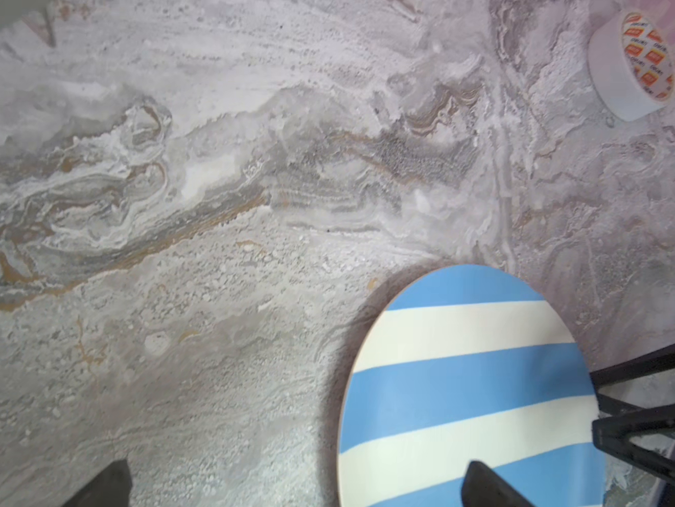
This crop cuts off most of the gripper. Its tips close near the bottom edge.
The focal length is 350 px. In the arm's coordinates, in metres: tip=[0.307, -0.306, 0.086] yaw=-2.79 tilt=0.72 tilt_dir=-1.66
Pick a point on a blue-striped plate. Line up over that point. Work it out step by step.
Blue-striped plate: pixel (471, 384)
Spot straight below the gripper: (235, 427)
Gap right in the picture ≈ 0.144 m
Gap up in the picture ≈ 0.012 m
Picture right, in the arm's axes = (cos(yaw), sin(yaw)) = (cos(-2.79), sin(-2.79)) = (-0.939, -0.344)
Picture up, in the arm's axes = (-sin(yaw), cos(yaw)) = (0.344, -0.939)
Move = gap right × picture right + gap up × picture up = 0.144 × (-0.939, -0.344) + 0.012 × (0.344, -0.939) = (-0.131, -0.061) m
Goal = tip + move = (0.307, -0.306) + (-0.131, -0.061) = (0.176, -0.367) m
Length of the move = √((-0.131)² + (-0.061)²) = 0.145 m
Lined up already (within 0.02 m)? 0.145 ≥ 0.02, so no
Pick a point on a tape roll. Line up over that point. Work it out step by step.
Tape roll: pixel (628, 82)
Spot straight below the gripper: (235, 427)
Gap right in the picture ≈ 0.334 m
Gap up in the picture ≈ 0.247 m
Picture right, in the arm's axes = (cos(yaw), sin(yaw)) = (cos(-2.79), sin(-2.79)) = (-0.939, -0.344)
Picture up, in the arm's axes = (-sin(yaw), cos(yaw)) = (0.344, -0.939)
Move = gap right × picture right + gap up × picture up = 0.334 × (-0.939, -0.344) + 0.247 × (0.344, -0.939) = (-0.229, -0.347) m
Goal = tip + move = (0.307, -0.306) + (-0.229, -0.347) = (0.078, -0.653) m
Length of the move = √((-0.229)² + (-0.347)²) = 0.416 m
Lined up already (within 0.02 m)? 0.416 ≥ 0.02, so no
